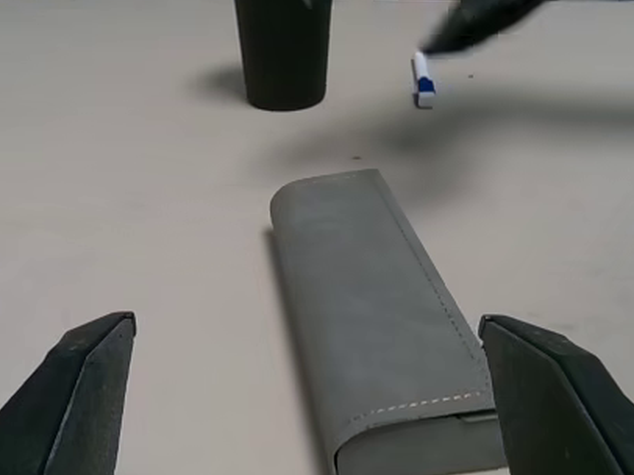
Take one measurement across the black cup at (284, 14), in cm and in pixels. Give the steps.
Actual size: about 6.3 cm
Opposite edges: (238, 22), (330, 7)
Size in pixels = sqrt((330 - 238)^2 + (22 - 7)^2) = 93 px
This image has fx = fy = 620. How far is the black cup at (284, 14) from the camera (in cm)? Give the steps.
Depth = focal length * actual size / size in pixels = 620 * 6.3 / 93 = 42.0 cm
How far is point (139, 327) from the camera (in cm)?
26.0
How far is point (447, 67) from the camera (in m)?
0.493
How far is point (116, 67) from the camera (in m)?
0.553
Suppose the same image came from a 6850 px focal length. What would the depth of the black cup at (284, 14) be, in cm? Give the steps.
Depth = focal length * actual size / size in pixels = 6850 * 6.3 / 93 = 464.0 cm
